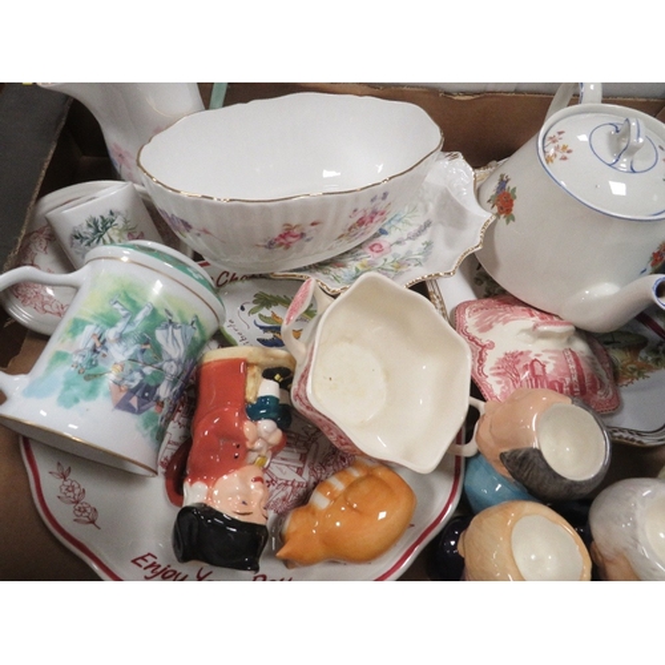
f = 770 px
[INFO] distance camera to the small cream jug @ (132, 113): 0.45 metres
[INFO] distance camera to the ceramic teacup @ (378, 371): 0.44 metres
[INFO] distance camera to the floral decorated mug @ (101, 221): 0.44 metres
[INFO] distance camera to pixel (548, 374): 0.45 metres
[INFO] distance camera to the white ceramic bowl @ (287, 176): 0.50 metres
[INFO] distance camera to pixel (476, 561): 0.38 metres
